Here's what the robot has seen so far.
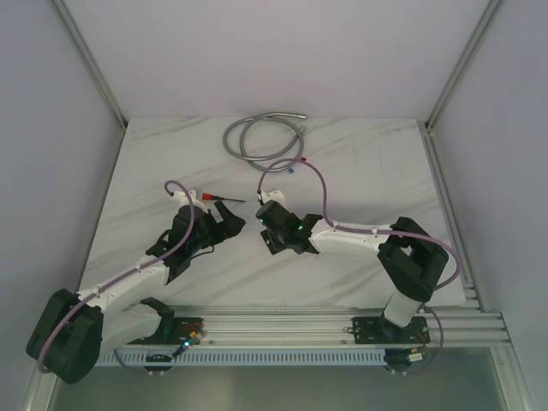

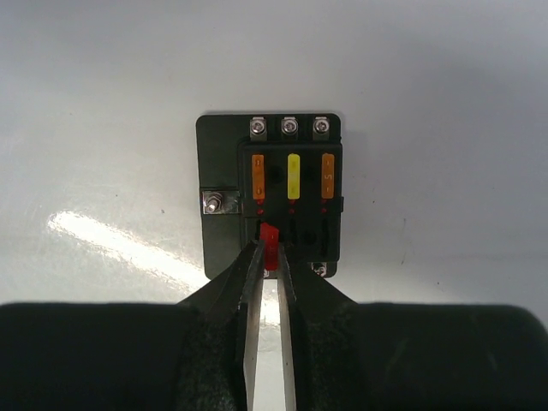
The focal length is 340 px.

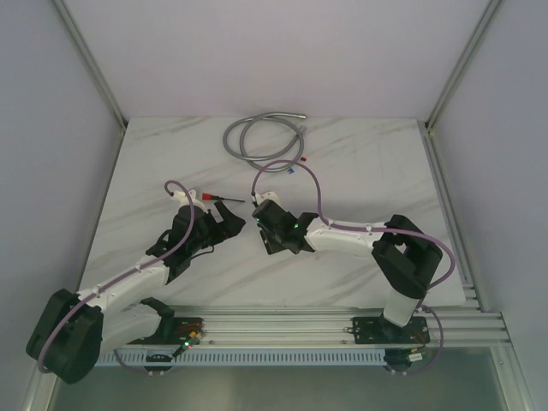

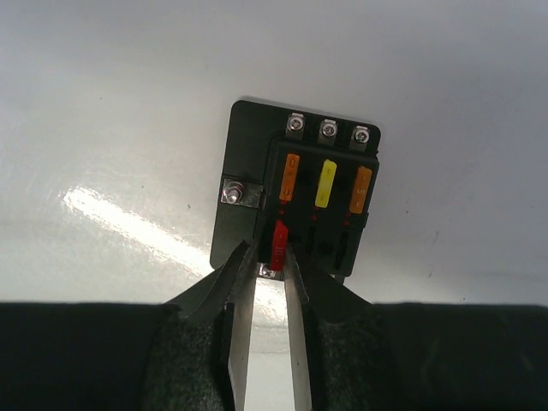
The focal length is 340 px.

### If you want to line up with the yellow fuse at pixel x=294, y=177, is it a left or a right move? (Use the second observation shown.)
Right

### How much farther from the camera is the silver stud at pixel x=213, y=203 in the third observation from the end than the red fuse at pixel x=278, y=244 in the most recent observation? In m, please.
0.024 m

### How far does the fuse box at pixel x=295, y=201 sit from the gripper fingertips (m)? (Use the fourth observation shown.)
0.025 m

